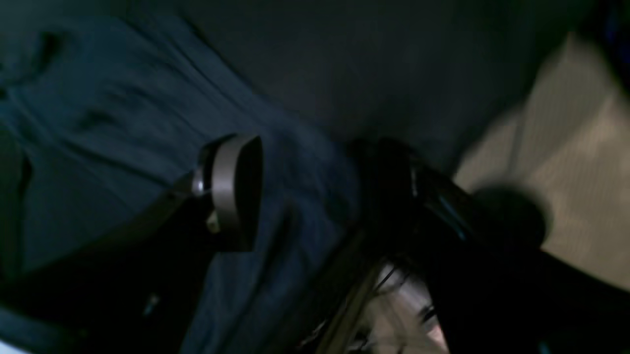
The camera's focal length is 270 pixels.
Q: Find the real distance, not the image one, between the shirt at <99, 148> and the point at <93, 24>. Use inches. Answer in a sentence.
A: As the crow flies, the shirt at <99, 148> to the point at <93, 24> is 4.3 inches.
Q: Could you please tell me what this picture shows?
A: It is a dim, blurry close-up of two black gripper fingers over a crumpled dark blue cloth on a dark surface, with a beige area at the right.
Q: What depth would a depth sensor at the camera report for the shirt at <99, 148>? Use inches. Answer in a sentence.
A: From the lens, the shirt at <99, 148> is about 10.2 inches away.
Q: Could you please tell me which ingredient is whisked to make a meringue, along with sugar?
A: Egg whites
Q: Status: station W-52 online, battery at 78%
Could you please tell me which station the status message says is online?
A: W-52
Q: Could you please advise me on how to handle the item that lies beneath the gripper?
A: Pinch a raised fold of the cloth and lift it slowly so that it doesn't snag.
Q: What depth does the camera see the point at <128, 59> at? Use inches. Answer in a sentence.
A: Measured from the camera, the point at <128, 59> is 9.1 inches away.
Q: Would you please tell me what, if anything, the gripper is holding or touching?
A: Nothing clearly gripped; its fingers are apart
